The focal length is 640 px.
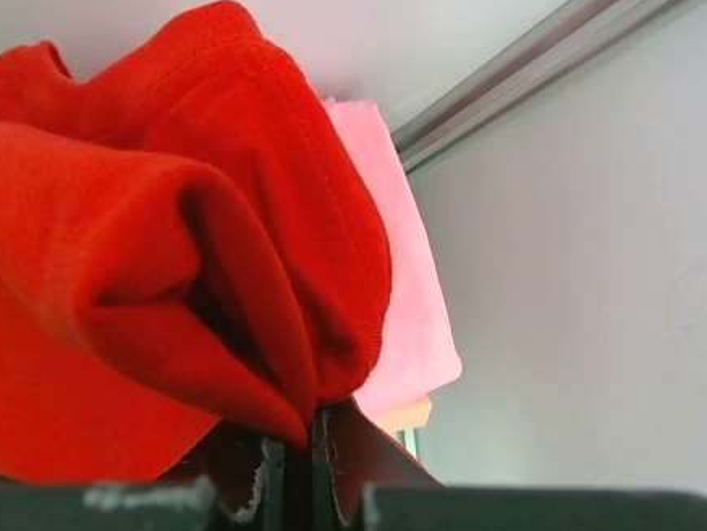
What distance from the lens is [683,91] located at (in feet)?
1.09

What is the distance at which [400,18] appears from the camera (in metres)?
0.36

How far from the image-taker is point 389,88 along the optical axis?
17.57 inches

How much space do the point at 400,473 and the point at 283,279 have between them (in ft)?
0.12

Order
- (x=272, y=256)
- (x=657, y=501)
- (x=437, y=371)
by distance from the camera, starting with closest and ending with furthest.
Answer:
(x=657, y=501)
(x=272, y=256)
(x=437, y=371)

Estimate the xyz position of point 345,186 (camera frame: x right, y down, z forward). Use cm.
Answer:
(-0.2, -1.4, 11.5)

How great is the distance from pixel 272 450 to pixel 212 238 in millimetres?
35

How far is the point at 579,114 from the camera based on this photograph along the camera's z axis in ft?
1.27

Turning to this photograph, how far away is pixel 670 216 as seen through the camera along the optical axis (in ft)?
1.11

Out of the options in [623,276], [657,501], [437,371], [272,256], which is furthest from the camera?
[437,371]

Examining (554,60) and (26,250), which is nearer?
(26,250)

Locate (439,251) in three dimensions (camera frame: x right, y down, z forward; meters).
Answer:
(0.067, -0.010, 0.506)

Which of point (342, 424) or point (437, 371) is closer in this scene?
point (342, 424)

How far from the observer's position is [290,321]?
4.09 inches

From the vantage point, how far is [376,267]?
11.5 centimetres

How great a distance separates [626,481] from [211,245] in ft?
1.10

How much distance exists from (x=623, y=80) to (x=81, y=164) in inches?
13.14

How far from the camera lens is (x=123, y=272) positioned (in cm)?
9.3

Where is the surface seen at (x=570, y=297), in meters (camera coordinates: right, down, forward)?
(0.131, 0.020, 0.396)

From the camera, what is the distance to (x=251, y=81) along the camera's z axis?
0.12 meters

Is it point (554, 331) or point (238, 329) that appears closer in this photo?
point (238, 329)

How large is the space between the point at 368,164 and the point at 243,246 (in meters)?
0.31

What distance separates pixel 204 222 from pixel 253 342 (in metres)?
0.02
